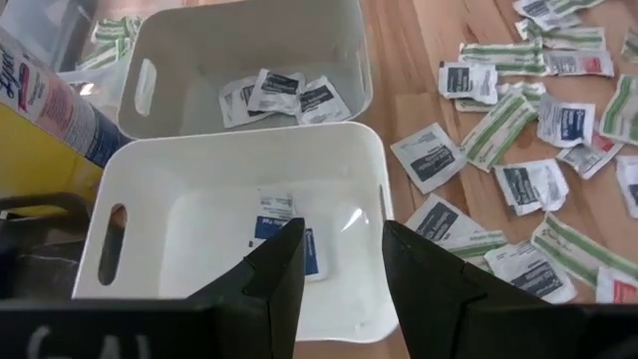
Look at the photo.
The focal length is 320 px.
Prompt: Give the two-axis move, ignoring depth, that centers the gripper on the green strip at pixel (499, 121). No need to be exact.
Response: 0.16 m to the right / 0.01 m up.

Prompt: How far must I translate sideways so my jaws align with the white bin at pixel (184, 180)? No need to be exact.
Response: 0.13 m to the left.

Prompt: How far past the fingertips, in the pointing direction, is the green strip at pixel (499, 121)? No need to be exact.
Response: 0.21 m.

Prompt: how far ahead along the gripper direction is the white bin at pixel (184, 180)
No need to be exact.
Response: 0.17 m.

